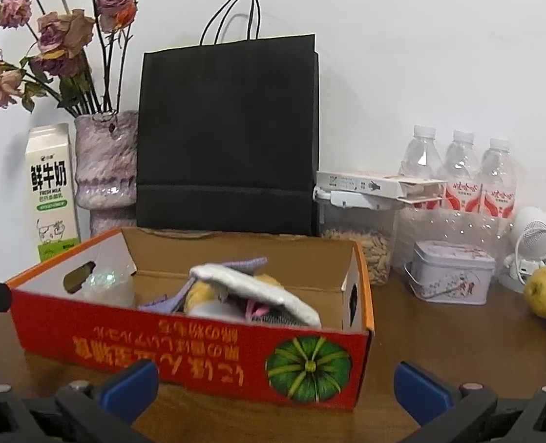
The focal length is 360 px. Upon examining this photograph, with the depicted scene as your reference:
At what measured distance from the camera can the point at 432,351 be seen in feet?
1.020

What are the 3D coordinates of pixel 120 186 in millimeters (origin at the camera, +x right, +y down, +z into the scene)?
(-223, -58, 502)

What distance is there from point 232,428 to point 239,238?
0.264 m

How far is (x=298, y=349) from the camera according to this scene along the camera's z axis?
0.734 ft

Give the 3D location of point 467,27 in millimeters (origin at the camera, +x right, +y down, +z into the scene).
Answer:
(301, -322, 457)

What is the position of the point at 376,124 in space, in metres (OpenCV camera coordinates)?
(0.155, -0.151, 0.524)

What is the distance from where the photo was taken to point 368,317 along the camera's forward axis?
233mm

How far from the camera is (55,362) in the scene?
0.271m

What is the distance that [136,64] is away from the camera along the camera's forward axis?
22.54 inches

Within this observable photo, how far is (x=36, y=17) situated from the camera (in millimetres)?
578

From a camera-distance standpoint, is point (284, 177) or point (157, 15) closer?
point (284, 177)

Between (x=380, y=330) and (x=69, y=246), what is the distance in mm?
467

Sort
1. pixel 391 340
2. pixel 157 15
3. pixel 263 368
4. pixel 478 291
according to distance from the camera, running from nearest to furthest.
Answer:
pixel 263 368, pixel 391 340, pixel 478 291, pixel 157 15

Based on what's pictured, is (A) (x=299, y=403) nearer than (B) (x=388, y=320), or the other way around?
(A) (x=299, y=403)

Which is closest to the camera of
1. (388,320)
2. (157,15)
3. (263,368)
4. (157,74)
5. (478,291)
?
(263,368)

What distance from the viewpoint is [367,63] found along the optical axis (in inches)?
19.95

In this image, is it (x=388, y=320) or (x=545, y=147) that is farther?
(x=545, y=147)

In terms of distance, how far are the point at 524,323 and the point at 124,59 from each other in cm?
74.3

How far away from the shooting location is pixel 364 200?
1.427ft

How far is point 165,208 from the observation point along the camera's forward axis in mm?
494

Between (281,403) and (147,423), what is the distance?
0.324 ft

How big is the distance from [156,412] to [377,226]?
1.121 feet

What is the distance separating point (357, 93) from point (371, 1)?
161 mm
